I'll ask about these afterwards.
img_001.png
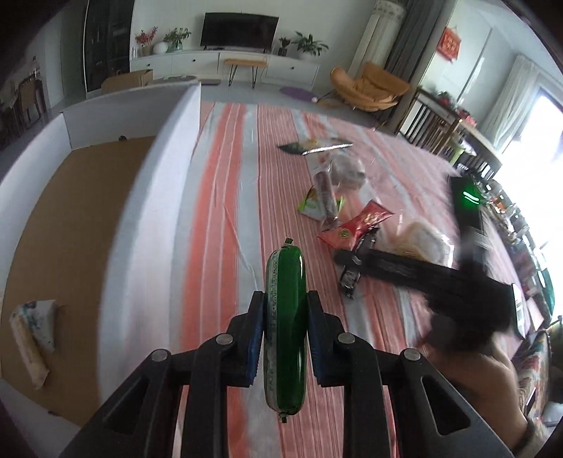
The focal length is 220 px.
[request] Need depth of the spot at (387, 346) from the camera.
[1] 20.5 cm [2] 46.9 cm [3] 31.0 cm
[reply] 1
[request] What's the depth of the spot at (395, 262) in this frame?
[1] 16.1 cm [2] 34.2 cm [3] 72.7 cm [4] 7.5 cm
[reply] 1
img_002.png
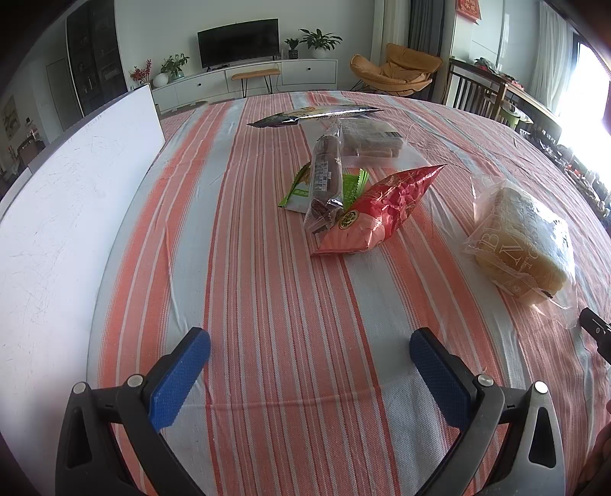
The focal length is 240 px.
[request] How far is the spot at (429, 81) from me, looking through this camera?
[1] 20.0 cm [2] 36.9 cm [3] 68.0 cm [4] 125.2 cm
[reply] 4
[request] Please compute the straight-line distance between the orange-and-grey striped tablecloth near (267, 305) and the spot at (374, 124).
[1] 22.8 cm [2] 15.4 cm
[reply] 1
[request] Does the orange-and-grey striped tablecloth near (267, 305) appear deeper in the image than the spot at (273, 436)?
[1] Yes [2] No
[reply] 1
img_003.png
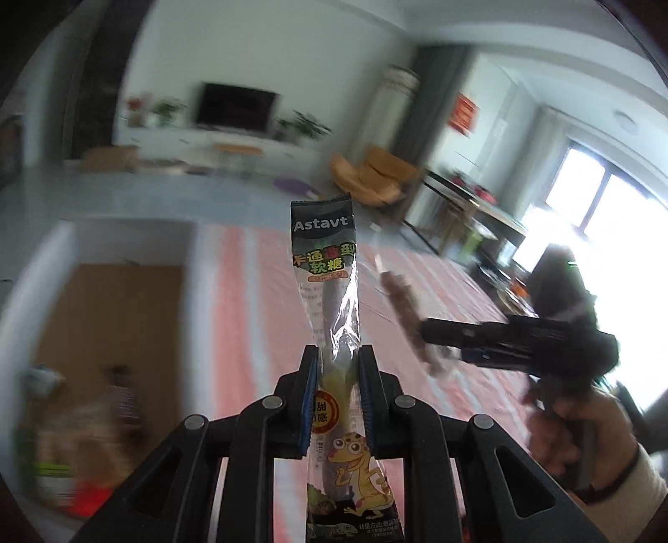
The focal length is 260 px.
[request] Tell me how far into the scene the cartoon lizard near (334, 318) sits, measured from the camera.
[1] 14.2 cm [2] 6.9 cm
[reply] 1
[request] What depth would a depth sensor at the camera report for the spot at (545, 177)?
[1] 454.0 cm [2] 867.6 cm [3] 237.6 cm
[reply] 3
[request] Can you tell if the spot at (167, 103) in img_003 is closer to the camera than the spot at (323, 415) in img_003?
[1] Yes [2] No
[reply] 2
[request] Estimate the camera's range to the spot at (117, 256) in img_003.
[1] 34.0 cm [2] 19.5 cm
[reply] 1
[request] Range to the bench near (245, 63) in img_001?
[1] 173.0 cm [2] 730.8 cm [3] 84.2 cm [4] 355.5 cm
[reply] 1
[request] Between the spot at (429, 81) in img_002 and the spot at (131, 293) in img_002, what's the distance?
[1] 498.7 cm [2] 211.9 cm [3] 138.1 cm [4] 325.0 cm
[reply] 2
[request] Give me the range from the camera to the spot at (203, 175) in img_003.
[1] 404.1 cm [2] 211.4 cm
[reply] 2
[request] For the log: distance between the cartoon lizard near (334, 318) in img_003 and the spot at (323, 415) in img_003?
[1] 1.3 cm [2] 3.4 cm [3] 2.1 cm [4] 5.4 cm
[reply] 4
